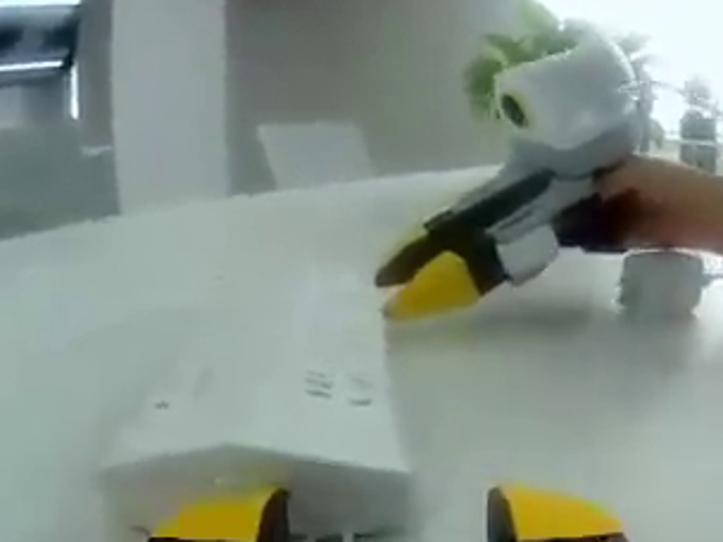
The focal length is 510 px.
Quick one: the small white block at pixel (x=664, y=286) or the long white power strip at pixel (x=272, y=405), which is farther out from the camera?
The small white block.
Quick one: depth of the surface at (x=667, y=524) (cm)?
About 11.7 cm.
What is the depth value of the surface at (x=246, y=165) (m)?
About 3.131 m.
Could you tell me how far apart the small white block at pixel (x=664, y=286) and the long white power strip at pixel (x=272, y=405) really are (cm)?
About 25.5 cm.
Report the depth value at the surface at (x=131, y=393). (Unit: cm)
About 19.0 cm.
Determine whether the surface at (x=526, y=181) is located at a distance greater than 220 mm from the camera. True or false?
True.
